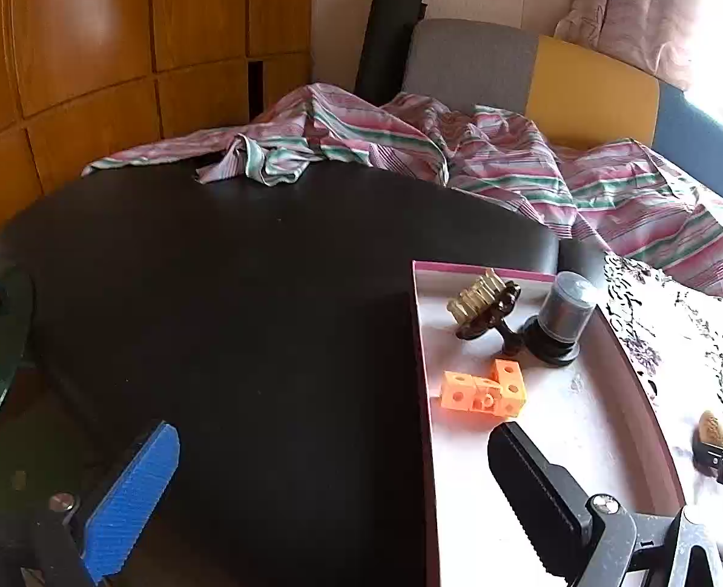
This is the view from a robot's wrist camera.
Q: is pixel (243, 108) more distant from the lens than pixel (491, 200)
Answer in JSON.
A: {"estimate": true}
Q: Locate the grey capped jar with one point. Answer in JSON.
A: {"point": [563, 313]}
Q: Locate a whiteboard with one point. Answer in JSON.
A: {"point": null}
Q: Between the striped blanket @ (456, 149) and pixel (125, 327), which is nearer the lens? Answer in JSON.
A: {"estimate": "pixel (125, 327)"}
Q: Need depth of the pink tray @ (600, 440) from the camera. In millimeters, please. Answer in JSON.
A: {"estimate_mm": 228}
